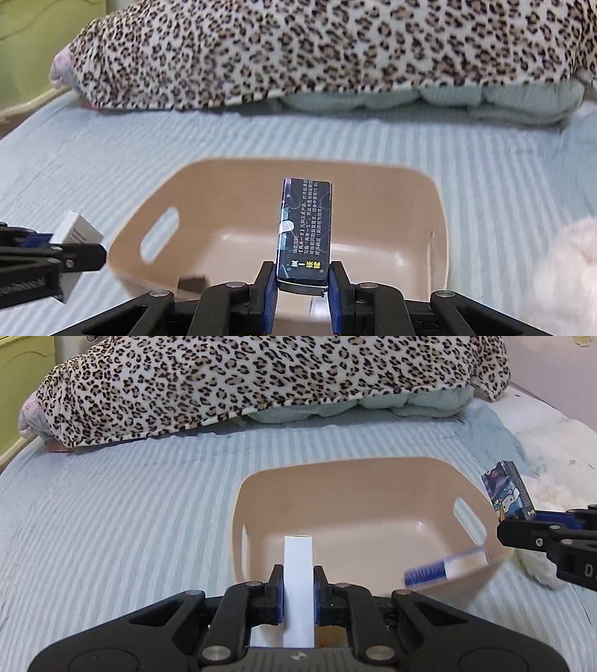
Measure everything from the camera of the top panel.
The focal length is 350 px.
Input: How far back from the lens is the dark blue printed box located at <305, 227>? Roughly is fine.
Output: Approx. 13 centimeters.
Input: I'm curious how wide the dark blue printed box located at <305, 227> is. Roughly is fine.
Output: Approx. 2 centimeters.
